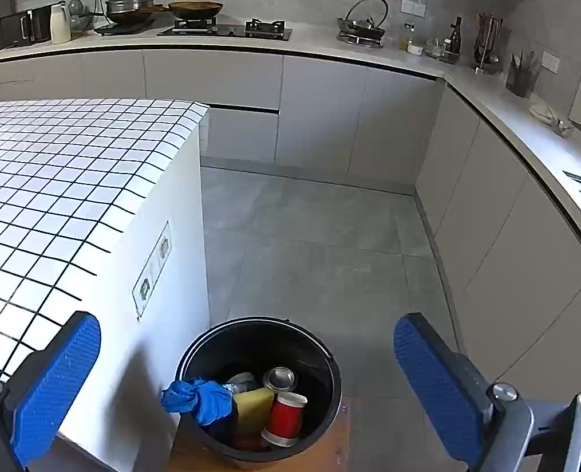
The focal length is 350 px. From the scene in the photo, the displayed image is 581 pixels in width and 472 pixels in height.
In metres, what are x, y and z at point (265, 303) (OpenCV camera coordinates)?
(-0.096, 0.271, 1.400)

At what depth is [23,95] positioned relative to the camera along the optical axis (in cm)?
173.9

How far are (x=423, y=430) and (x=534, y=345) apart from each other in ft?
1.603

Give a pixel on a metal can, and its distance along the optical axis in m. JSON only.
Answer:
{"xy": [280, 378], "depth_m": 0.571}

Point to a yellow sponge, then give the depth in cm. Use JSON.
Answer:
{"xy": [252, 405], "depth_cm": 51.3}

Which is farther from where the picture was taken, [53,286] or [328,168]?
[328,168]

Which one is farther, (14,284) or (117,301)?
(117,301)

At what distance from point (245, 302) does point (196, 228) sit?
583mm

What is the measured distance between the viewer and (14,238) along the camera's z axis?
0.353m

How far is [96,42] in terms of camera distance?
5.098 feet

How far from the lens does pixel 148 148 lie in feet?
1.806

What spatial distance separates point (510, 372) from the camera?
2.947ft

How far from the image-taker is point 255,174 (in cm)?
208.5

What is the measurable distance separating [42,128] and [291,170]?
1572mm

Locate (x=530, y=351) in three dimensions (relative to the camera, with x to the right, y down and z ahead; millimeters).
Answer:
(719, 346, 823)

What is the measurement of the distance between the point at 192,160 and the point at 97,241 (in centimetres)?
38.6

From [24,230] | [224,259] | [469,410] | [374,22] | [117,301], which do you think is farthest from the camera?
[374,22]

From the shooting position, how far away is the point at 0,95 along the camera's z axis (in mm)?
1722

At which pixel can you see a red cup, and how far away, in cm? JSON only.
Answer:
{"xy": [286, 417], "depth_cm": 50.7}

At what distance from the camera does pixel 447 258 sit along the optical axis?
1.525 metres

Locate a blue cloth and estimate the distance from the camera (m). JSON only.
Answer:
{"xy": [200, 400], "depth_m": 0.434}
